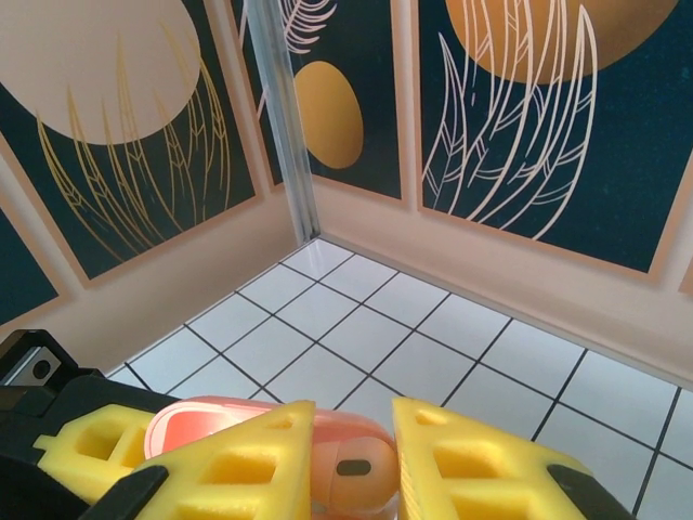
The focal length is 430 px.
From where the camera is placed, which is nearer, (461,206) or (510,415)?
(510,415)

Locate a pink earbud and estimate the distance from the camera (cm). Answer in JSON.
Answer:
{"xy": [349, 471], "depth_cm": 8.5}

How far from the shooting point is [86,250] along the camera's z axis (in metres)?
0.608

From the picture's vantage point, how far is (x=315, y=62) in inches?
26.49

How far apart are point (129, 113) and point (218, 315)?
325 millimetres

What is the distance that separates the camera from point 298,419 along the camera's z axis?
0.260 ft

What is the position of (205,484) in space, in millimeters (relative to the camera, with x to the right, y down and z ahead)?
(-20, 31, 60)

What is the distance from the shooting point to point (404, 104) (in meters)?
0.597

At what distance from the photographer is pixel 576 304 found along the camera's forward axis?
564 mm

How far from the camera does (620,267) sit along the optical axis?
0.499 metres

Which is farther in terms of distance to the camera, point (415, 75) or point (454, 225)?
point (454, 225)

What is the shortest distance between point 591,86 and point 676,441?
1.227 ft

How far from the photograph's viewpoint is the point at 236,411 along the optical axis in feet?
0.322

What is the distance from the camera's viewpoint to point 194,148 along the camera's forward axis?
679mm

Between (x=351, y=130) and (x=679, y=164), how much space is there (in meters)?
0.440

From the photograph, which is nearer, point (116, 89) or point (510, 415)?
point (510, 415)

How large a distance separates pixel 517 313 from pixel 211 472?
60.8 centimetres

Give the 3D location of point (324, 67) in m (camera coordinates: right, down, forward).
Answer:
(-0.034, -0.307, 0.666)
